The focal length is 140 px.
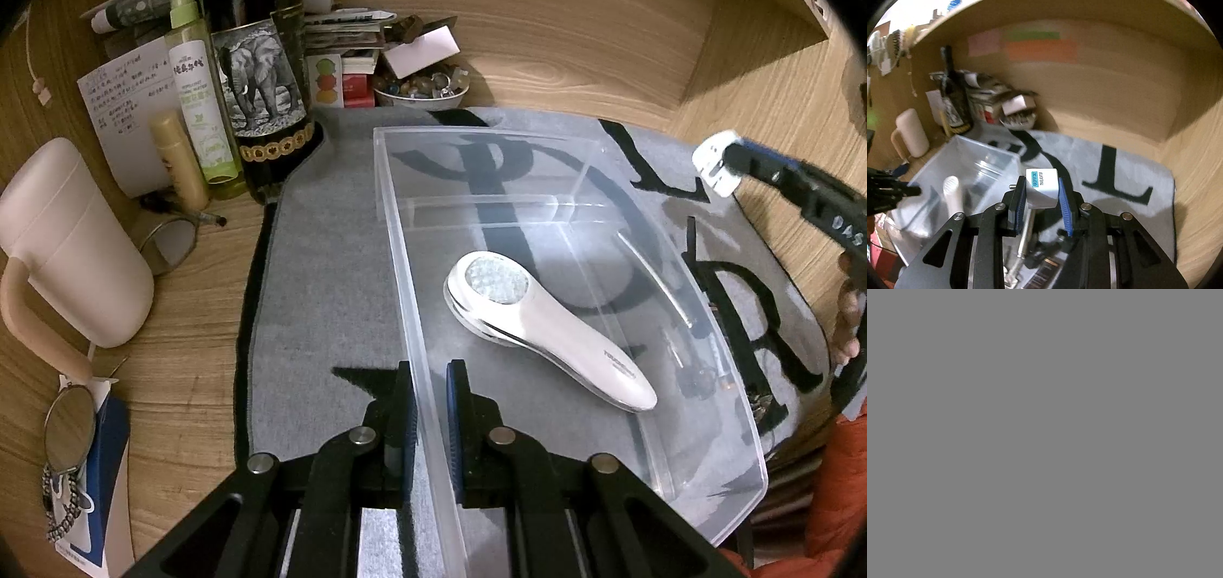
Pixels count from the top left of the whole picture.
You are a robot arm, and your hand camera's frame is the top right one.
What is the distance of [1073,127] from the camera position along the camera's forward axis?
41.9cm

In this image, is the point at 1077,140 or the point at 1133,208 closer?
the point at 1133,208

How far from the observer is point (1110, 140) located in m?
0.390

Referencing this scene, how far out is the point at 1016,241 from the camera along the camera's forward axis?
0.180 m

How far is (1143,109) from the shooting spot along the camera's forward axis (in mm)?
291

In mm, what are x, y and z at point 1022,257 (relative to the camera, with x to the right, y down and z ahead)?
(-27, 163, 155)

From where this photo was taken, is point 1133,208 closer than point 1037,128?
Yes

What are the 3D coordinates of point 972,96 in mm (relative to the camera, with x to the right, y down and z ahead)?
(-196, -143, 334)

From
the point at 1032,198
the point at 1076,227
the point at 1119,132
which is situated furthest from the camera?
the point at 1119,132

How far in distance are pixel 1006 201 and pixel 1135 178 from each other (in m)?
0.305

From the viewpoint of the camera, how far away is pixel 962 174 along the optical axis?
0.910ft

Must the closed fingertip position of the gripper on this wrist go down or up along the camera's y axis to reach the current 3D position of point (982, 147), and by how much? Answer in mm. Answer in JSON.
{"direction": "up", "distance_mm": 37}

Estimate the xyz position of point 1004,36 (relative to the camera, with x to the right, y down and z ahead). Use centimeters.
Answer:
(-11.4, -34.0, 30.9)

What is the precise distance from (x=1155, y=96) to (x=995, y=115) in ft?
1.495

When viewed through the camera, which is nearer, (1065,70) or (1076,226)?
(1076,226)

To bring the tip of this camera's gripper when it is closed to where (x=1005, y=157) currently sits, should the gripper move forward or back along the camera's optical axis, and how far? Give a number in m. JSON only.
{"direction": "forward", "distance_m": 0.108}

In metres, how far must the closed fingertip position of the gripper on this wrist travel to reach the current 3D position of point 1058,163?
0.187

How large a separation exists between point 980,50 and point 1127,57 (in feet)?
1.503

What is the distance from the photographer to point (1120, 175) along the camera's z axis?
0.905ft

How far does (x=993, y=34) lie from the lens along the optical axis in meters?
0.311

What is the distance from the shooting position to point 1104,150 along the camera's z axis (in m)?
0.339

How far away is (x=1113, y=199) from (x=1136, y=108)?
0.250 m

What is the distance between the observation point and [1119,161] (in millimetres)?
305

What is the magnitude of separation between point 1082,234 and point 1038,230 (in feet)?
0.518

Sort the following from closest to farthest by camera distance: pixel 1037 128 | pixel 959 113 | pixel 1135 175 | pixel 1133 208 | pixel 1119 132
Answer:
pixel 1133 208
pixel 1135 175
pixel 959 113
pixel 1119 132
pixel 1037 128

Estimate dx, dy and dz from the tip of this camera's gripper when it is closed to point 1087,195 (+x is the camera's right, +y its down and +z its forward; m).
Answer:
(0.090, 0.057, 0.119)

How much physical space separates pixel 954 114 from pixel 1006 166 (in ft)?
0.688
